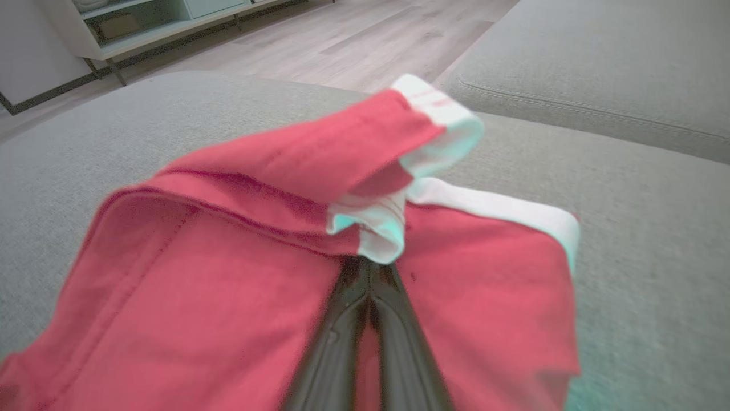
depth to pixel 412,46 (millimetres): 1480
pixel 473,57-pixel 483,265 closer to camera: pixel 483,265
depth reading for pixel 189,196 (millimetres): 74
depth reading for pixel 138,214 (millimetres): 78
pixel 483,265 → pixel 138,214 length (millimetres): 104
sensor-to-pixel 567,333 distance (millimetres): 77
